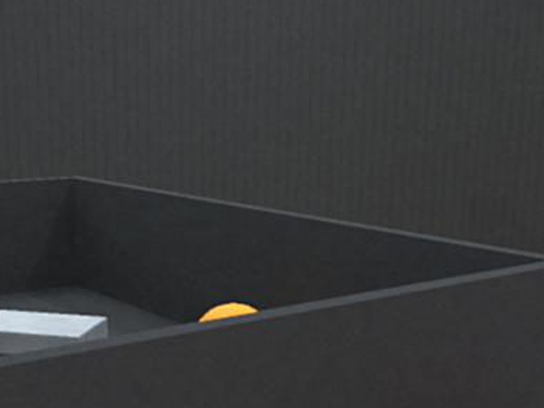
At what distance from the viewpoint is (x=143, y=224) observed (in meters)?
0.864

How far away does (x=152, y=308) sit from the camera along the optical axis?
863mm

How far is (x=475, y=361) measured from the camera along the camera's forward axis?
475mm

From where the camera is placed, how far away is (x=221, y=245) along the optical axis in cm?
77.0

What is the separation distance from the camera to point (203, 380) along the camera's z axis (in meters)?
0.363

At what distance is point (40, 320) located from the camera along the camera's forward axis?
2.455 ft

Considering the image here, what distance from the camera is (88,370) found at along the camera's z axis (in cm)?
32.9
